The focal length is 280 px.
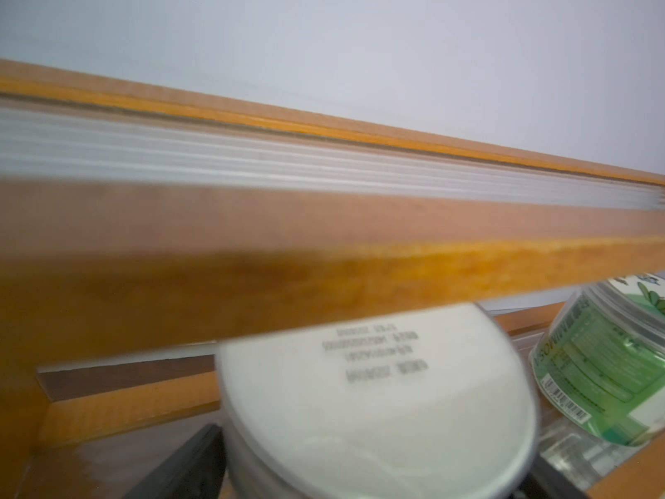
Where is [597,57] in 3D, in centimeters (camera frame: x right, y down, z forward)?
(32.6, -22.0, 33.8)

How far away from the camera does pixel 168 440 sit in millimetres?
133

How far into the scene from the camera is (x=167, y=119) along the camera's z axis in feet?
0.289

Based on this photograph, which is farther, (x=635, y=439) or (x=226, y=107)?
(x=635, y=439)

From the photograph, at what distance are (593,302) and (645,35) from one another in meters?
0.393

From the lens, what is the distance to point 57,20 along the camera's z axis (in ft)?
0.769

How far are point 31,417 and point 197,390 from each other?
6.3 cm

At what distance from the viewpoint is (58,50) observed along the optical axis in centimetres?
24.2

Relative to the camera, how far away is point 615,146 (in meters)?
0.410

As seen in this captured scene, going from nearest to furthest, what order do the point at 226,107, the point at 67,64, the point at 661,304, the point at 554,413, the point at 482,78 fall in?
the point at 226,107, the point at 661,304, the point at 554,413, the point at 67,64, the point at 482,78

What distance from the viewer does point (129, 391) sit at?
0.149 metres

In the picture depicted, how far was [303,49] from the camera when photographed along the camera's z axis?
27.4cm

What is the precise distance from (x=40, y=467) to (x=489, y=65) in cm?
45.2

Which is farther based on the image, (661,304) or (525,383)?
(661,304)

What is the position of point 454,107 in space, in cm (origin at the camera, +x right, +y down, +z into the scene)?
(14.3, -15.3, 33.0)

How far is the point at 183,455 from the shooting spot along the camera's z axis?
0.251 feet

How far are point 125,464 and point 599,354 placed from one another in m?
0.261
